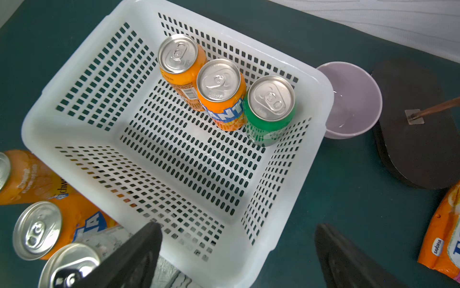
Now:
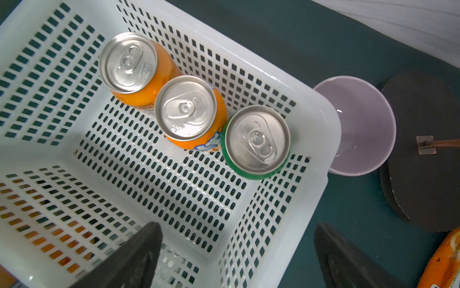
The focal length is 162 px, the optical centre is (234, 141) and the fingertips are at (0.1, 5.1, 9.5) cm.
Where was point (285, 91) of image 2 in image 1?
[290, 70]
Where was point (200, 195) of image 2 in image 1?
[222, 168]
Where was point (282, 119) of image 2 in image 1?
[288, 85]
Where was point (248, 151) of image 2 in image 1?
[265, 107]
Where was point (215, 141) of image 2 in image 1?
[238, 108]
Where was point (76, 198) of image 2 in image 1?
[125, 168]
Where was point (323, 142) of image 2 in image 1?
[320, 103]
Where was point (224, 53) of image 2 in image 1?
[242, 46]
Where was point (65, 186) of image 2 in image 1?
[115, 160]
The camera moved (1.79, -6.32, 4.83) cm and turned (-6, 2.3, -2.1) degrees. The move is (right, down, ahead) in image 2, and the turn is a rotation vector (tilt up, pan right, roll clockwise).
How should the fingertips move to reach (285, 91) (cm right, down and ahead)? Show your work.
Same point in image 1: (290, 70)
Lens distortion: small, but non-square pixels can throw off triangulation
Depth by eye ≈ 16.6 cm
Right of the camera ≈ 5.3 cm
Down from the camera ≈ -4.7 cm
From the fingertips = (right, down, depth) - fingertips = (5.3, -4.7, 16.6) - (0.1, 5.1, 9.5) = (5.2, -9.8, 7.1) cm
Between the fingers? no
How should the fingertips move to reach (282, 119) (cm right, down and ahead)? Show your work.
Same point in image 1: (288, 85)
Lens distortion: small
Without the rotation = (288, 85) rotated by (6, -2.3, 2.1) degrees = (285, 68)
Disparity in y = 68 - 119 = -51 px
Pixels from centre = 68 - 141 = -73 px
Depth = (focal length · move down - pixels from centre · move ahead) / disparity = (162 · (-6.32) - (-73) · 4.83) / (-51) = (-1023.84 - (-352.59)) / (-51) = -671.25 / (-51) = 13.2 cm
Right of the camera ≈ 3.9 cm
Down from the camera ≈ -1.6 cm
From the fingertips = (right, down, depth) - fingertips = (3.9, -1.6, 13.2) - (0.1, 5.1, 9.5) = (3.8, -6.7, 3.7) cm
Between the fingers? no
